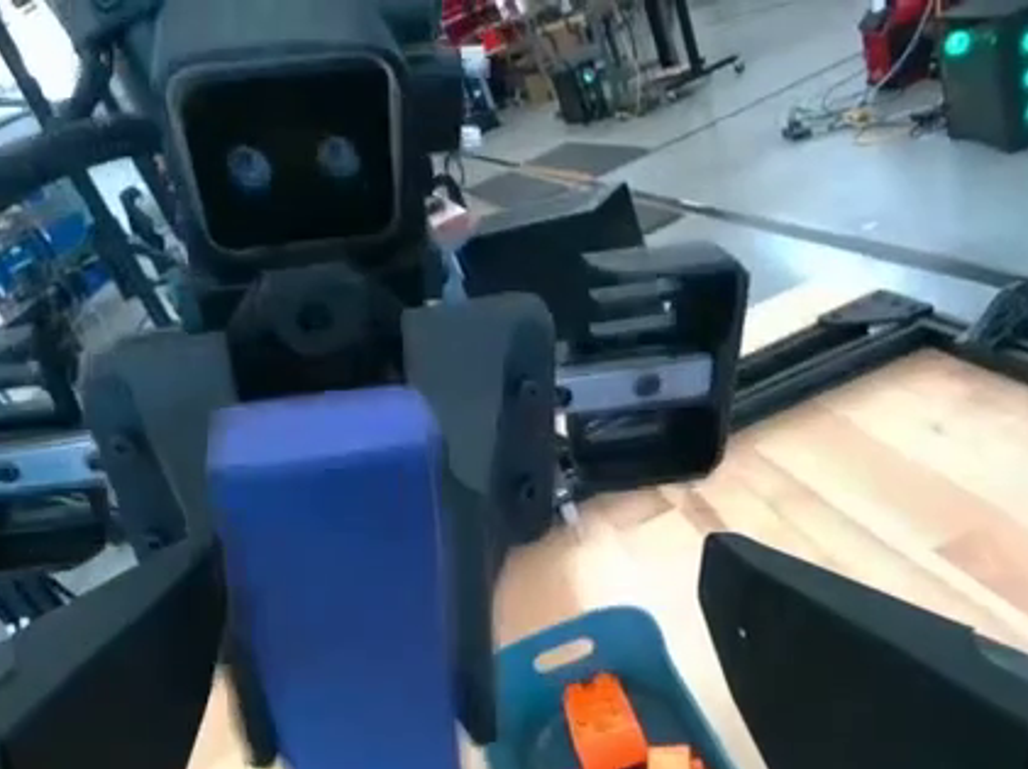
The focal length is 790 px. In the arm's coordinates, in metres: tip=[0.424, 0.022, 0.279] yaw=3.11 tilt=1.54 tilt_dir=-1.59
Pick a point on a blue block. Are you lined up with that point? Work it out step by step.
Blue block: pixel (323, 462)
Spot straight below the gripper: (476, 565)
Error right in the image ≈ -0.009 m
Error up in the image ≈ -0.013 m, ignoring height (the point only appears above the landing spot because of the viewpoint)
Image right, in the arm's axes = (cos(yaw), sin(yaw)) = (cos(3.11), sin(3.11)) = (-1.000, 0.032)
Image up, in the arm's axes = (-sin(yaw), cos(yaw)) = (-0.032, -1.000)
Move = error right * image right + error up * image up = -0.009 * (-1.000, 0.032) + (-0.013) * (-0.032, -1.000) = (0.009, 0.013) m
Goal = tip + move = (0.424, 0.022) + (0.009, 0.013) = (0.433, 0.035) m
Distance to move = sqrt(0.009^2 + 0.013^2) = 0.016 m
Lined up (within 0.02 m)? 0.016 < 0.02, so yes
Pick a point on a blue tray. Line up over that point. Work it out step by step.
Blue tray: pixel (531, 753)
Spot straight below the gripper: (476, 565)
Error right in the image ≈ -0.054 m, ignoring height (the point only appears right of the landing spot because of the viewpoint)
Error up in the image ≈ 0.230 m, ignoring height (the point only appears below the landing spot because of the viewpoint)
Image right, in the arm's axes = (cos(yaw), sin(yaw)) = (cos(3.11), sin(3.11)) = (-1.000, 0.032)
Image up, in the arm's axes = (-sin(yaw), cos(yaw)) = (-0.032, -1.000)
Move = error right * image right + error up * image up = -0.054 * (-1.000, 0.032) + 0.230 * (-0.032, -1.000) = (0.047, -0.232) m
Goal = tip + move = (0.424, 0.022) + (0.047, -0.232) = (0.471, -0.210) m
Distance to move = sqrt(0.047^2 + (-0.232)^2) = 0.237 m
Lined up already (within 0.02 m)? 0.237 >= 0.02, so no
